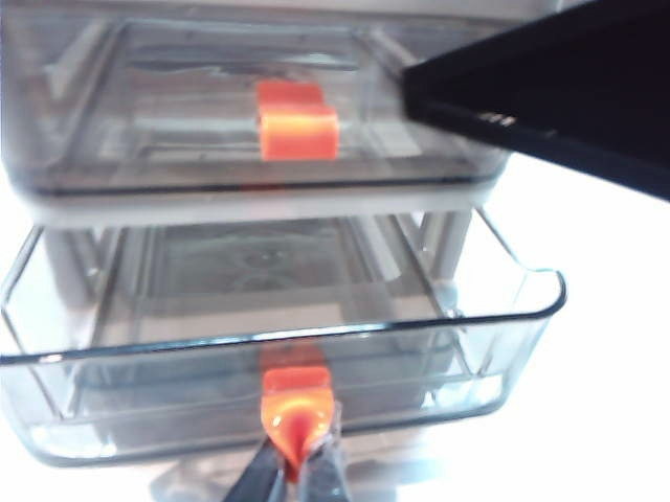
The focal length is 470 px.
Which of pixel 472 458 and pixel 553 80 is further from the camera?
pixel 472 458

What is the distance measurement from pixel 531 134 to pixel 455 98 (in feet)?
0.059

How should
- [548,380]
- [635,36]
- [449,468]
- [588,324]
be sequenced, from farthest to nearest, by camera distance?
[588,324], [548,380], [449,468], [635,36]

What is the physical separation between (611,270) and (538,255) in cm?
4.3

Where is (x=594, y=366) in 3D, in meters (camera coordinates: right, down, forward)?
(0.118, 0.054, 0.226)

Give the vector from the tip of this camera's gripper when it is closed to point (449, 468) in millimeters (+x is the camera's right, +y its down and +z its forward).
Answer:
(49, 43, 85)

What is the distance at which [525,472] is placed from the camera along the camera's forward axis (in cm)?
18.1

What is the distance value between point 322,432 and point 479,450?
11.8cm

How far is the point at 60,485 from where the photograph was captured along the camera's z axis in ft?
0.533

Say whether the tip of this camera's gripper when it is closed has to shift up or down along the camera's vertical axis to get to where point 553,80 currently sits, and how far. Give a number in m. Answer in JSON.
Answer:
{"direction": "up", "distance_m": 0.070}

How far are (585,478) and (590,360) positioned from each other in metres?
0.065

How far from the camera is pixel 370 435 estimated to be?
0.614ft

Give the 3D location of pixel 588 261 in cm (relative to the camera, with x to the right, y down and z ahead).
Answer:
(15.1, 0.6, 29.5)

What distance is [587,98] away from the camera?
0.280 ft

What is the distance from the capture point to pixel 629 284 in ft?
0.918

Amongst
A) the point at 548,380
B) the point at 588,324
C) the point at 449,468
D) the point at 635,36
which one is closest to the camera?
the point at 635,36

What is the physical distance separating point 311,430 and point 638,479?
0.158 meters

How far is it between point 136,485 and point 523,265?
0.225 metres

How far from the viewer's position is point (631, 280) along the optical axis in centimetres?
28.3

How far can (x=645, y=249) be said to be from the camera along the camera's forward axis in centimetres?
31.2

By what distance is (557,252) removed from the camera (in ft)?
0.983

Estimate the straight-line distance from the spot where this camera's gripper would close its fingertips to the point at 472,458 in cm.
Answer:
11.4

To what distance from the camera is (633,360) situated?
0.762 feet

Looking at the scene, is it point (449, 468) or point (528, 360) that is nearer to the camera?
point (449, 468)

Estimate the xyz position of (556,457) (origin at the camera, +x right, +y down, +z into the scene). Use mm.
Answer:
(83, 80, 187)

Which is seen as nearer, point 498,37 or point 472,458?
point 498,37
